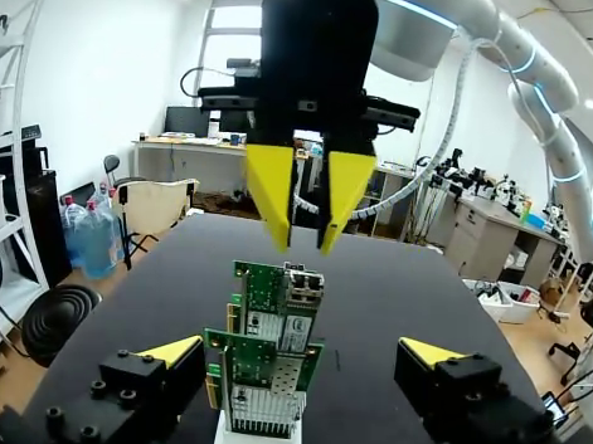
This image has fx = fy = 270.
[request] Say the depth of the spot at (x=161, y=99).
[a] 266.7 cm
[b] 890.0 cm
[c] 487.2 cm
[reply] [a]
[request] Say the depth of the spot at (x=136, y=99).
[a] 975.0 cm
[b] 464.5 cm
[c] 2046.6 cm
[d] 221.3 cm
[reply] [d]
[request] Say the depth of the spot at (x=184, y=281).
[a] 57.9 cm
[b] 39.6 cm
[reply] [b]
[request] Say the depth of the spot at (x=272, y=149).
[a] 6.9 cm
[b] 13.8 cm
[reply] [b]
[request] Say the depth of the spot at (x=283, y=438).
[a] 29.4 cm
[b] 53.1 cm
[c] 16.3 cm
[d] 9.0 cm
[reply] [c]
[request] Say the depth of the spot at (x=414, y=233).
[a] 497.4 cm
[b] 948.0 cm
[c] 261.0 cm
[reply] [c]
